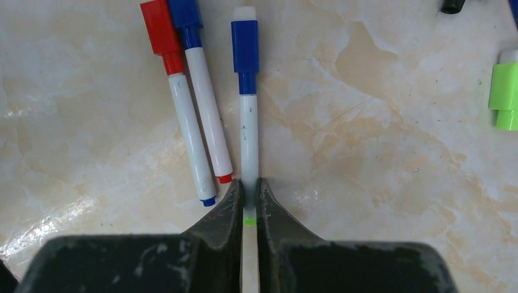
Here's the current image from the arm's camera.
- What's the blue cap at (245, 27)'s width, in inches?
- About 0.5 inches, judging by the image.
- The blue cap at (245, 27) — how long is it, in inches?
- I make the blue cap at (245, 27) about 1.4 inches.
- From this vantage point, how far off is the green cap at (504, 82), in inches?
- The green cap at (504, 82) sits about 5.3 inches away.
- Estimate depth: the red cap at (166, 47). (in inches)
- I'd say 5.0 inches.
